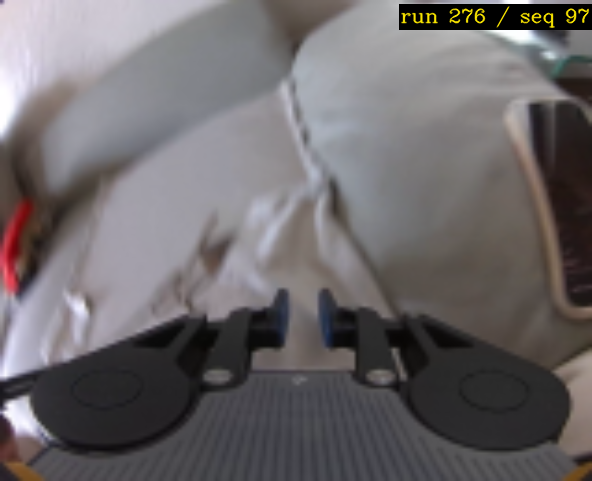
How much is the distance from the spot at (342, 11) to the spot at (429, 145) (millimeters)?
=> 563
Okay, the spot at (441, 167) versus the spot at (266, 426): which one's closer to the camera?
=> spot at (266, 426)
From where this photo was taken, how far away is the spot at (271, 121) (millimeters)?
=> 372
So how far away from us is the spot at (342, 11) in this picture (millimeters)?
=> 494
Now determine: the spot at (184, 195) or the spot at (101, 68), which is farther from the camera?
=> spot at (101, 68)
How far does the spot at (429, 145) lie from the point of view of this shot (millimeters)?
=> 196
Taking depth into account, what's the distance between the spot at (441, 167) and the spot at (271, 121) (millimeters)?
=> 267
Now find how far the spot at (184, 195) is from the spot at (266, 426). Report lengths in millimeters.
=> 327
